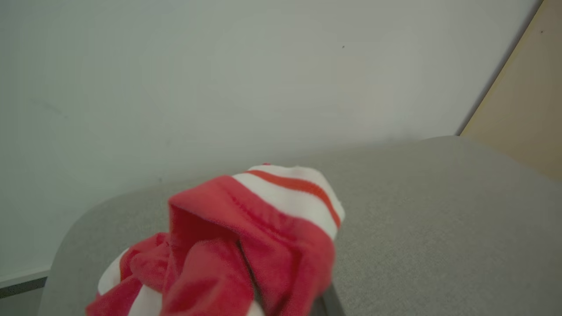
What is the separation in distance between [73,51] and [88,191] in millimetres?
234

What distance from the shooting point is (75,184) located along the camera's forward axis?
0.363 m

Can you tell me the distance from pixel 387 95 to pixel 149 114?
50.9 centimetres

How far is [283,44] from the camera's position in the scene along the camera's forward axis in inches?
14.39

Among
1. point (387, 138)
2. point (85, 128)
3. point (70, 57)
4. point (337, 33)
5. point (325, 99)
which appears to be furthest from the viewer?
point (387, 138)

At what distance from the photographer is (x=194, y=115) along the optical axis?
378 mm

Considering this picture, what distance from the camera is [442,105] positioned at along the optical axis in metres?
0.611

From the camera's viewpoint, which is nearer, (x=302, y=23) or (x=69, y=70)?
(x=69, y=70)

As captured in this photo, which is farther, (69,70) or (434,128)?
(434,128)

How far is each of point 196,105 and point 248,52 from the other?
12.5 cm

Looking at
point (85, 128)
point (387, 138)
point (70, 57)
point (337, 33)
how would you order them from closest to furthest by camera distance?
point (70, 57) → point (85, 128) → point (337, 33) → point (387, 138)

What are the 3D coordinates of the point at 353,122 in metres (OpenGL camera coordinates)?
(0.179, 0.129, -0.525)

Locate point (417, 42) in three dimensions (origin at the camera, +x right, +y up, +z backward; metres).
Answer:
(0.302, 0.290, -0.457)

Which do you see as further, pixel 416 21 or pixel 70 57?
pixel 416 21

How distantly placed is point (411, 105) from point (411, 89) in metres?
0.047

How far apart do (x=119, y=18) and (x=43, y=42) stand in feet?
0.323

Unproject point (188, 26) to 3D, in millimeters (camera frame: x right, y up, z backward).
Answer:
(-131, 214, -303)

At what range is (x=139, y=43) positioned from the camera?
293 mm

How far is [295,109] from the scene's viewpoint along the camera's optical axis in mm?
448

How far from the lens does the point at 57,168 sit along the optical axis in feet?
1.106

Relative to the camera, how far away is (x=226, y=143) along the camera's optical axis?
435mm

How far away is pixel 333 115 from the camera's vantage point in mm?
491

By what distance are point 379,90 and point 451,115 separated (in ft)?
1.103
